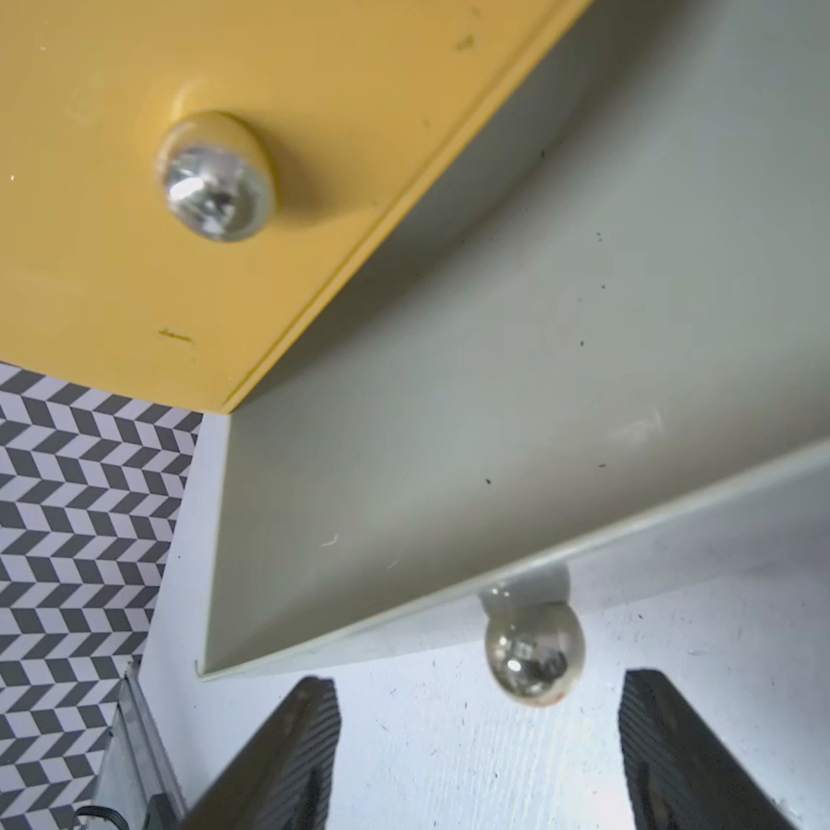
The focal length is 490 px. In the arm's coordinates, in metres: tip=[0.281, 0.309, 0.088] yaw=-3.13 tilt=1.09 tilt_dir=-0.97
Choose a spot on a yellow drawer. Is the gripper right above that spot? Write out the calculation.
Yellow drawer: at (363, 53)
Going straight down, the gripper lands at: (523, 682)
Error right in the picture ≈ 0.026 m (as if seen from straight overhead; perspective puts the point's pixel left of the landing spot)
Error up in the picture ≈ 0.089 m
Picture right, in the arm's axes = (cos(yaw), sin(yaw)) = (cos(-3.13), sin(-3.13)) = (-1.000, -0.012)
Picture up, in the arm's axes = (-sin(yaw), cos(yaw)) = (0.012, -1.000)
Move = error right × picture right + error up × picture up = 0.026 × (-1.000, -0.012) + 0.089 × (0.012, -1.000) = (-0.025, -0.089) m
Goal = tip + move = (0.281, 0.309) + (-0.025, -0.089) = (0.256, 0.220) m
Distance to move = √((-0.025)² + (-0.089)²) = 0.092 m
Lined up (within 0.02 m)? 0.092 ≥ 0.02, so no
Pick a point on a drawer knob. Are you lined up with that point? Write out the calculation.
Drawer knob: at (212, 163)
Going straight down, the gripper lands at: (523, 682)
Error right in the picture ≈ 0.004 m
Error up in the picture ≈ 0.076 m
Picture right, in the arm's axes = (cos(yaw), sin(yaw)) = (cos(-3.13), sin(-3.13)) = (-1.000, -0.012)
Picture up, in the arm's axes = (-sin(yaw), cos(yaw)) = (0.012, -1.000)
Move = error right × picture right + error up × picture up = 0.004 × (-1.000, -0.012) + 0.076 × (0.012, -1.000) = (-0.003, -0.076) m
Goal = tip + move = (0.281, 0.309) + (-0.003, -0.076) = (0.278, 0.233) m
Distance to move = √((-0.003)² + (-0.076)²) = 0.076 m
Lined up (within 0.02 m)? 0.076 ≥ 0.02, so no
